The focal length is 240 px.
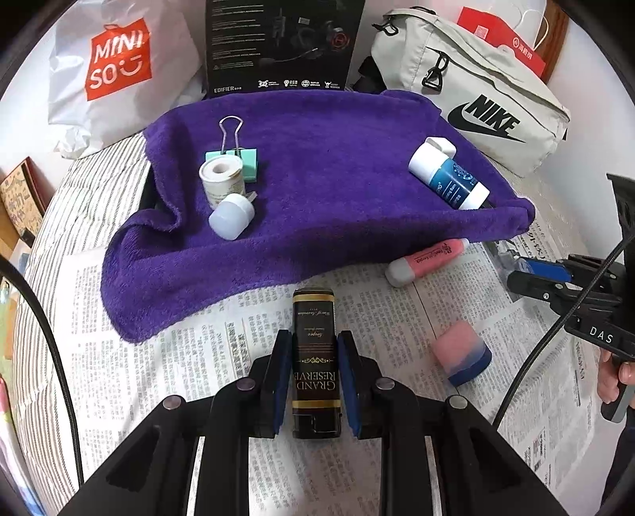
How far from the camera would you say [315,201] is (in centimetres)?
17.4

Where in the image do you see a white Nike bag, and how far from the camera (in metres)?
[476, 99], 0.219 metres

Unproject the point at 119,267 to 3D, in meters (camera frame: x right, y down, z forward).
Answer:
(-0.102, -0.005, 0.098)

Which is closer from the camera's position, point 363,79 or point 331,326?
point 331,326

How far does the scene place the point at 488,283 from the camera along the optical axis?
16.6 centimetres

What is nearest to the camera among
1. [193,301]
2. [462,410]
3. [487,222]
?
[462,410]

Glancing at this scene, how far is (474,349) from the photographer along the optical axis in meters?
0.117

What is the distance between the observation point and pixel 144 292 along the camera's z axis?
10.4cm

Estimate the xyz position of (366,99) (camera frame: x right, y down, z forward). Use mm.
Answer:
(65, -217, 236)

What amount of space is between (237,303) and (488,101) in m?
0.408

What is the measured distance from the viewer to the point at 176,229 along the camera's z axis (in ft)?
0.435

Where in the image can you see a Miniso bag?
(118, 68)

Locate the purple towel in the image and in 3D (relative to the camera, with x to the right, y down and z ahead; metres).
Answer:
(325,198), at (0.008, -0.058, 0.176)

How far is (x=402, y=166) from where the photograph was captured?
21.4 centimetres

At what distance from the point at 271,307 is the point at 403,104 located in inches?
11.93

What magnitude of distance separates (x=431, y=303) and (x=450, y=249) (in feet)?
0.148

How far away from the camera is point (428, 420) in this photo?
0.210 feet

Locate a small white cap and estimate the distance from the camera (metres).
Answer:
(231, 216), 0.136 metres

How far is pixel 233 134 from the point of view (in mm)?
208

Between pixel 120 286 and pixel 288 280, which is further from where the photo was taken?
pixel 288 280

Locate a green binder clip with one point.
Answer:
(242,153)

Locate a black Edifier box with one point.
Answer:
[281,44]

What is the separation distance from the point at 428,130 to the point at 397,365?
0.964ft
